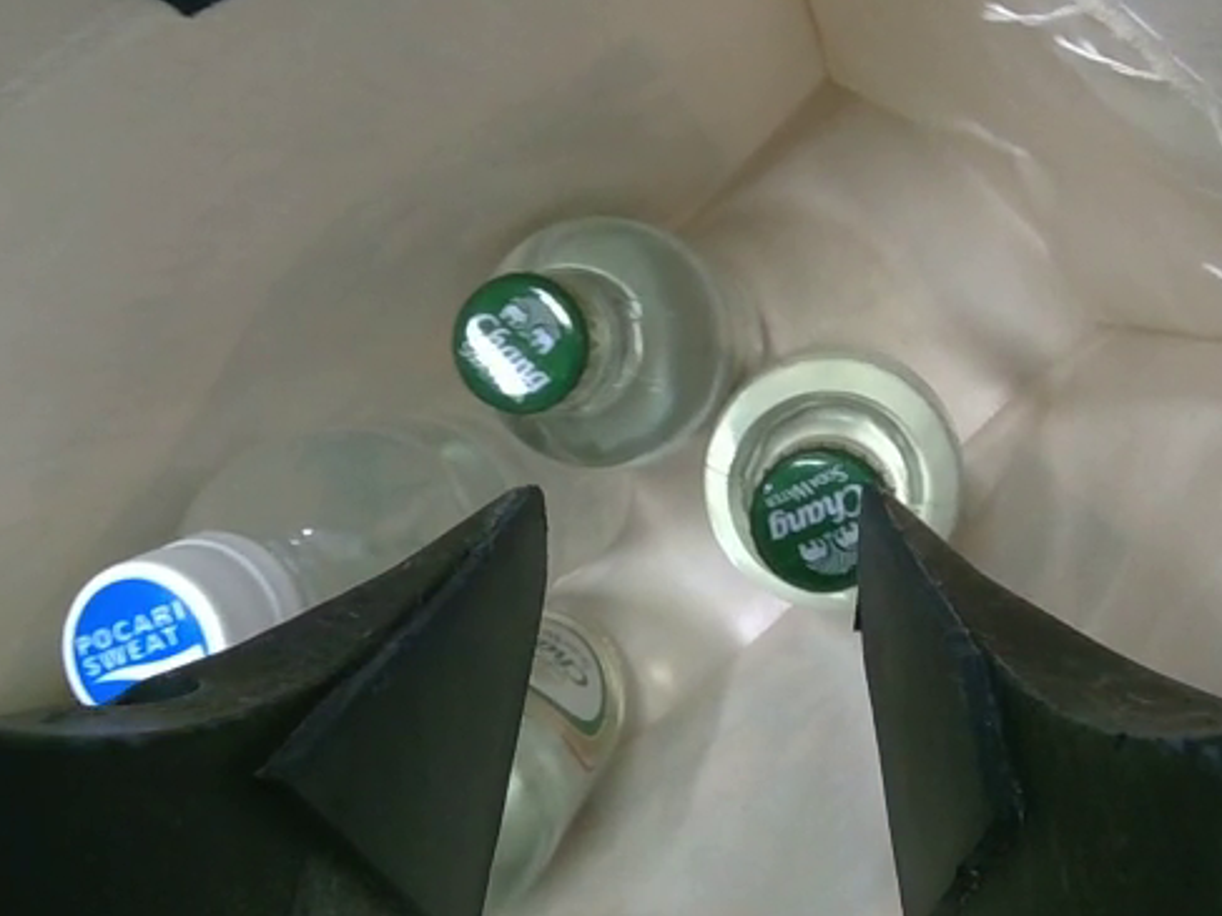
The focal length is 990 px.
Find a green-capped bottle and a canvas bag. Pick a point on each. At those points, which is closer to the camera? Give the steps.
Green-capped bottle: pixel (603, 342), depth ≈ 19.5 cm
Canvas bag: pixel (1132, 136), depth ≈ 12.2 cm
Comparison: 12.2 < 19.5
Closer to the camera: canvas bag
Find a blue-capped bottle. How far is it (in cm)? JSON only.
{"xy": [307, 518], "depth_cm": 18.6}
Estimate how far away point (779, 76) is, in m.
0.286
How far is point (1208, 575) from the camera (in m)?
0.137
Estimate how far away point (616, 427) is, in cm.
22.9
